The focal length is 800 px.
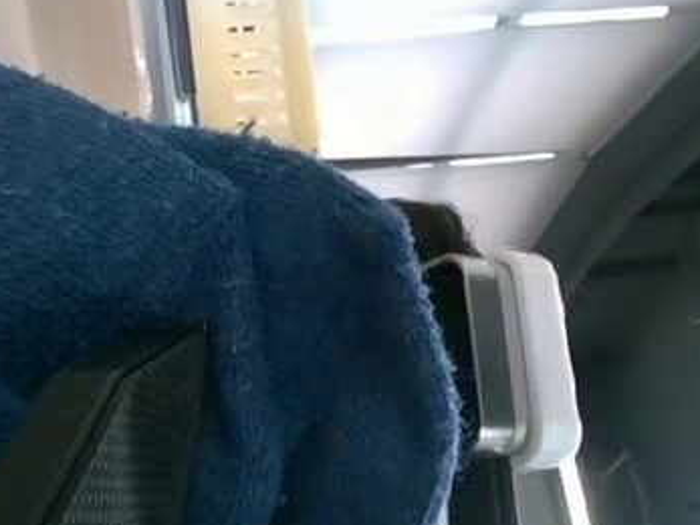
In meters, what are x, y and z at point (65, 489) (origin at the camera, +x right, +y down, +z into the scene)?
(-0.023, 0.019, 0.065)

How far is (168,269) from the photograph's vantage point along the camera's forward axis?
3.82 inches

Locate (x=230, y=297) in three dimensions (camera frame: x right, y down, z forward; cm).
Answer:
(-1.5, 0.5, 10.0)

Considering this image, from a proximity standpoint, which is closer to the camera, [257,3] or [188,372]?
[188,372]

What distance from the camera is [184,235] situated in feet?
0.319

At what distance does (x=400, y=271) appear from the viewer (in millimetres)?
101

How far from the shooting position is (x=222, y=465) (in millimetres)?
100

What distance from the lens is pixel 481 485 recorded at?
0.147 metres

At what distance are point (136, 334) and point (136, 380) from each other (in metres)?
0.016

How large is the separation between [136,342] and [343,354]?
1.05 inches

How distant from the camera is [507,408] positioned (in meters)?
0.140

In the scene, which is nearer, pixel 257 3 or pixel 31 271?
pixel 31 271

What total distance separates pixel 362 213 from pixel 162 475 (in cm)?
4.0

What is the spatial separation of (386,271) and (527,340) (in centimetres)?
5.5

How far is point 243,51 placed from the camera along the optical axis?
0.323 meters

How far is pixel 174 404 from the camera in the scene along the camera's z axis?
0.091 meters

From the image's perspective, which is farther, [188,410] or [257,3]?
[257,3]

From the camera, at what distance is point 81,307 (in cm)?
9.3

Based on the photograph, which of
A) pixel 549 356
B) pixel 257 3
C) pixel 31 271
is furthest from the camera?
pixel 257 3

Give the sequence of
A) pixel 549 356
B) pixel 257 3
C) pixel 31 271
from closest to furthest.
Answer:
pixel 31 271
pixel 549 356
pixel 257 3

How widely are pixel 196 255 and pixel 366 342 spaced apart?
0.079 ft

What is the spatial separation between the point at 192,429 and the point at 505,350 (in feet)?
0.223

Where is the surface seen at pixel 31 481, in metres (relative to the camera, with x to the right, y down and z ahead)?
(-0.026, 0.018, 0.065)
